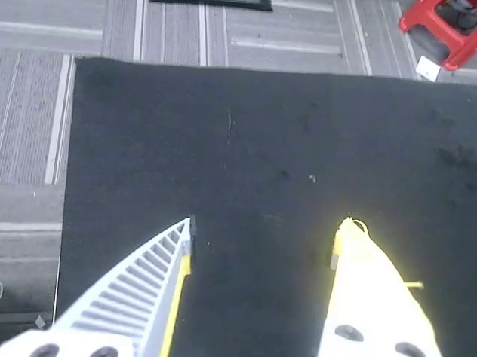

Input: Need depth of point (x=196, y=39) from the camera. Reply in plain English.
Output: Its depth is about 40.4 centimeters.
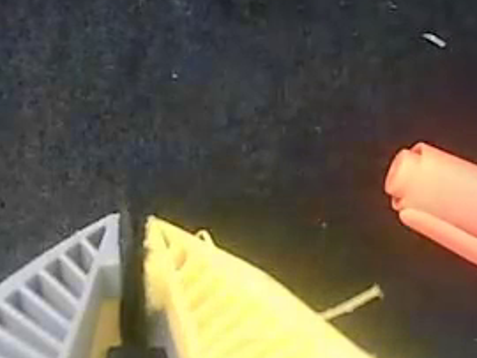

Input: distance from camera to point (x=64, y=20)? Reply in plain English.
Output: I'd estimate 13.6 centimeters.
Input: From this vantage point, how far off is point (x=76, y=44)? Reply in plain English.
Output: Depth: 13.6 centimeters.
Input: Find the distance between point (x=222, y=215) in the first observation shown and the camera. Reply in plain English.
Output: About 33.7 centimeters from the camera.
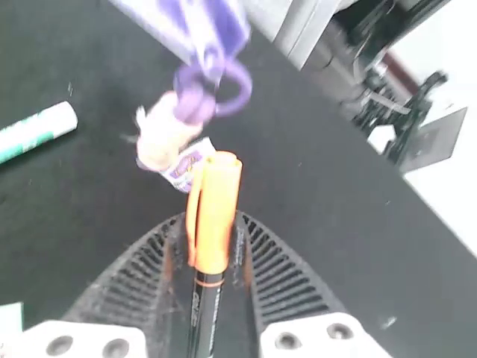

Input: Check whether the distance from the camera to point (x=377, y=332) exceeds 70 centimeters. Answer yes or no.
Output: no
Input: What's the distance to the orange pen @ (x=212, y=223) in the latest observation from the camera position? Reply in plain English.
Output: I'd say 11.8 centimeters.
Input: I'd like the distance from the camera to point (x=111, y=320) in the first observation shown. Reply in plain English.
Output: Around 8.1 centimeters.
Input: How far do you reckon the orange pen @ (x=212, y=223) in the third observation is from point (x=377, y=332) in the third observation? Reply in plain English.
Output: Around 31.8 centimeters.
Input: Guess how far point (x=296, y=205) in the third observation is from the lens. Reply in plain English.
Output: Around 36.7 centimeters.
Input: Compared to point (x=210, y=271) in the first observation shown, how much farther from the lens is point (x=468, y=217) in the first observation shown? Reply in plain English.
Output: Point (x=468, y=217) in the first observation shown sits 6.5 centimeters further back.
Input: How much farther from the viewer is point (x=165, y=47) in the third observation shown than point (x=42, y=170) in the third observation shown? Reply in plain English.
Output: Roughly 8.3 centimeters.
